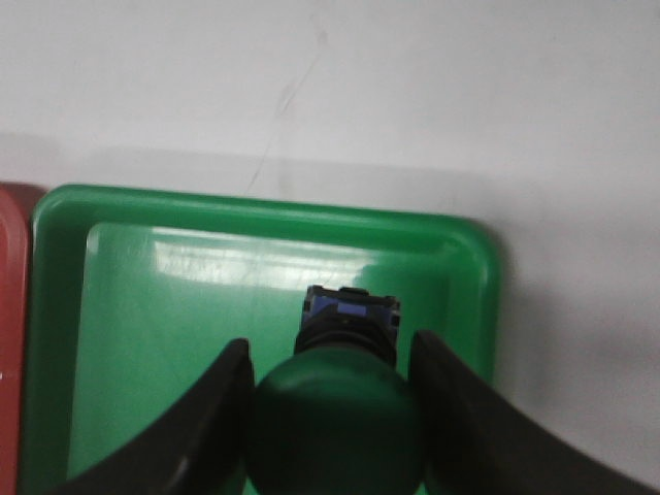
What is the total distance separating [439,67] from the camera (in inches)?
10.89

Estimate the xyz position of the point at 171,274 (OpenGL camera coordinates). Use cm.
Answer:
(-9.0, -2.3, -29.7)

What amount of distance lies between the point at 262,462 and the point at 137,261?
0.752ft

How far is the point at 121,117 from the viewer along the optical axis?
30.6 centimetres

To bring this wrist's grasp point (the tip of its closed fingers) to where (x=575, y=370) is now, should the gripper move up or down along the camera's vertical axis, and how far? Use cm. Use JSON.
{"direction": "down", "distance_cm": 3.8}

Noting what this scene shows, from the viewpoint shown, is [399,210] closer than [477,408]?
No

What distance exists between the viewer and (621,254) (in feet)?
0.86

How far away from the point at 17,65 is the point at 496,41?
28.7cm

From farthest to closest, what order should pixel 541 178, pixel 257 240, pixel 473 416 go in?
pixel 257 240 > pixel 541 178 > pixel 473 416

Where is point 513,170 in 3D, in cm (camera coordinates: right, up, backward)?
(9.8, 3.4, -26.9)

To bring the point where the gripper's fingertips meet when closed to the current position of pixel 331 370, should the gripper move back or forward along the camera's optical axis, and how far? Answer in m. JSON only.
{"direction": "back", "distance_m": 0.020}

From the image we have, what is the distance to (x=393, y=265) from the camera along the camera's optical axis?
0.28 meters

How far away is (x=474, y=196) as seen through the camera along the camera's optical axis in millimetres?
271

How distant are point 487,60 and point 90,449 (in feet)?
1.03

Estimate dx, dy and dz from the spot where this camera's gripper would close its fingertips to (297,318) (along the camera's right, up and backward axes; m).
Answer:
(-0.019, -0.014, -0.169)

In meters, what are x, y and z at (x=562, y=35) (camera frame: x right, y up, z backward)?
(0.123, 0.105, -0.268)

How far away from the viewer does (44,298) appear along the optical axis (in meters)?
0.29

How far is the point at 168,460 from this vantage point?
6.9cm

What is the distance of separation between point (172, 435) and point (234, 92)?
248mm

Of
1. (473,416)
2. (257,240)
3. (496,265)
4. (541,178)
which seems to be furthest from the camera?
(257,240)

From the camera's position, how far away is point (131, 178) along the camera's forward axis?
0.30m

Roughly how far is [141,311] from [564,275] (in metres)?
0.23

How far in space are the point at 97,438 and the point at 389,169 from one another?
23.0 centimetres

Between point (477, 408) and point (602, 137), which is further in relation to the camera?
point (602, 137)

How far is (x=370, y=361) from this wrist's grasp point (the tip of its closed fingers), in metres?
0.02

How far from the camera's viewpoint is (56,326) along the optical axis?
293 mm

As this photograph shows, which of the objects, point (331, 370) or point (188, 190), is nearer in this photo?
point (331, 370)
